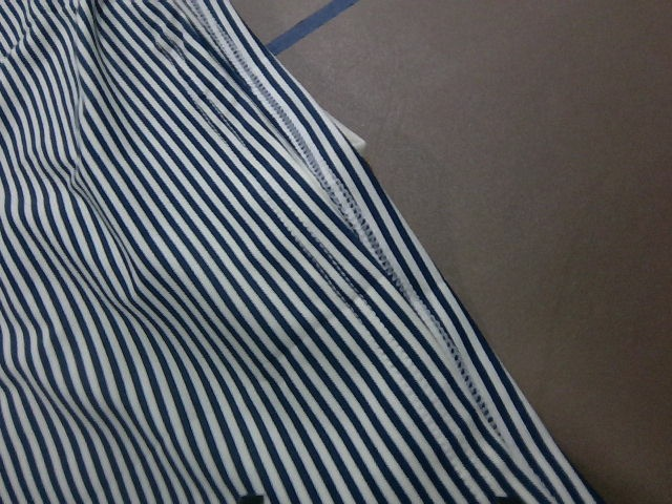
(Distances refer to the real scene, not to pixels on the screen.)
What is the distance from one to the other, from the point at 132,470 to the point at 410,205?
0.157 m

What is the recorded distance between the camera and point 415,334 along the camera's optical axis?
187mm

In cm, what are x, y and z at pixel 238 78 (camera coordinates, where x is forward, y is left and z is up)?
(24.2, 4.9, 8.6)

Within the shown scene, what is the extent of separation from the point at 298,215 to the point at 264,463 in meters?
0.099

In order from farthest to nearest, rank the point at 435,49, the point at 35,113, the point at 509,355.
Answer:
the point at 35,113
the point at 435,49
the point at 509,355

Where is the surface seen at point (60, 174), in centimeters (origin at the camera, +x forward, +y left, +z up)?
(24.9, 14.2, 3.9)

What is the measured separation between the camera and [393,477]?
0.566ft

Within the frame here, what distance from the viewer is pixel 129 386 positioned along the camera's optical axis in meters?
0.202

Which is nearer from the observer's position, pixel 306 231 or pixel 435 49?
pixel 306 231

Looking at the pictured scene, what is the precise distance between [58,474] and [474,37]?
26.6 cm

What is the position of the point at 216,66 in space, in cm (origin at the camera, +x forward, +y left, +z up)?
(24.6, 6.1, 9.3)

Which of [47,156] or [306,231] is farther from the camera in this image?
[47,156]

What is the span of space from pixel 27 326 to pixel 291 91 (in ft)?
0.535

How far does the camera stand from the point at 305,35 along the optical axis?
0.253m

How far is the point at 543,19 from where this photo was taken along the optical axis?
22.7 cm

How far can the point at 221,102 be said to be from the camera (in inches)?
9.36

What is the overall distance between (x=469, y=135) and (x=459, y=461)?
0.439ft

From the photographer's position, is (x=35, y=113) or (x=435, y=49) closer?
(x=435, y=49)

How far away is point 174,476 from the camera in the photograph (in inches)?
7.41

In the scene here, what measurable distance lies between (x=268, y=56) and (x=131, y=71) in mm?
76

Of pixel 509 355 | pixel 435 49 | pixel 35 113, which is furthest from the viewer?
pixel 35 113

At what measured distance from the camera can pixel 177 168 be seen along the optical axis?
23.4cm

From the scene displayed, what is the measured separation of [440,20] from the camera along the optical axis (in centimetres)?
23.9
